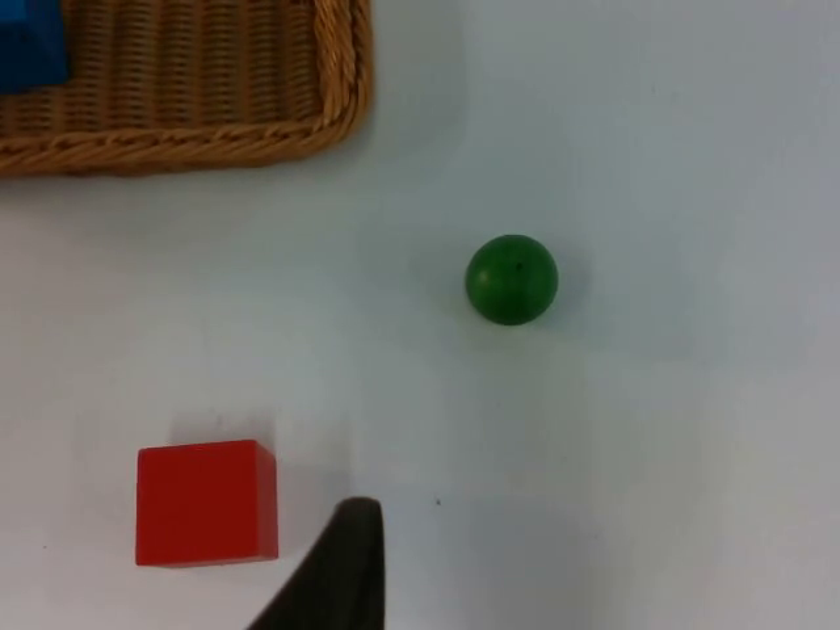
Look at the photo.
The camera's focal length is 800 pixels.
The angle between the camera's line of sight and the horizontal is 70°.
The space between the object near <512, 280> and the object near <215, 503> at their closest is 11.8 centimeters.
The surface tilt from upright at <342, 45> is 36°.
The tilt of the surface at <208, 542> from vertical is 87°.
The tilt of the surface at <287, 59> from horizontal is 0°.
